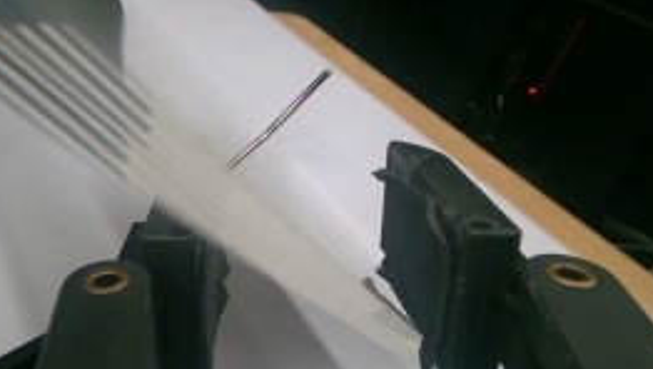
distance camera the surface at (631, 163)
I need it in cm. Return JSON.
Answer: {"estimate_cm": 166.5}
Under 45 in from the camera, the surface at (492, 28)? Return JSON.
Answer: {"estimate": false}
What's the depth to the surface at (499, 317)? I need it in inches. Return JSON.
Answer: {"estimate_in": 3.1}
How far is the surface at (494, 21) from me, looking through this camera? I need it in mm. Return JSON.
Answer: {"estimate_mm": 1645}
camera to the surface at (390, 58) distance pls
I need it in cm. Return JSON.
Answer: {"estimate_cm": 183.6}
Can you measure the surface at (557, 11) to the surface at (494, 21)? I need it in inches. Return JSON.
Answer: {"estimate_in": 14.0}
